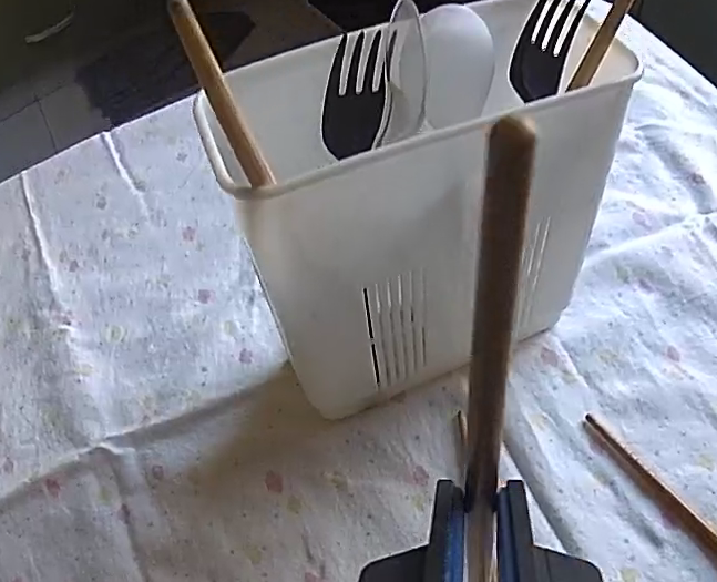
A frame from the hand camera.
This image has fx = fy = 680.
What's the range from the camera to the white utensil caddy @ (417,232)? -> 22.7cm
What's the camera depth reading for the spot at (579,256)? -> 28.4cm
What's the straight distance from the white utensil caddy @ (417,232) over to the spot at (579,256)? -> 9.5cm
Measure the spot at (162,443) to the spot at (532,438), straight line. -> 17.6cm
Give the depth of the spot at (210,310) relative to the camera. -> 36.0cm
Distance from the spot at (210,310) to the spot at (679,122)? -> 32.6cm
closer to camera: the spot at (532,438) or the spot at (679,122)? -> the spot at (532,438)
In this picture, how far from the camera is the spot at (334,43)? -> 22.9cm
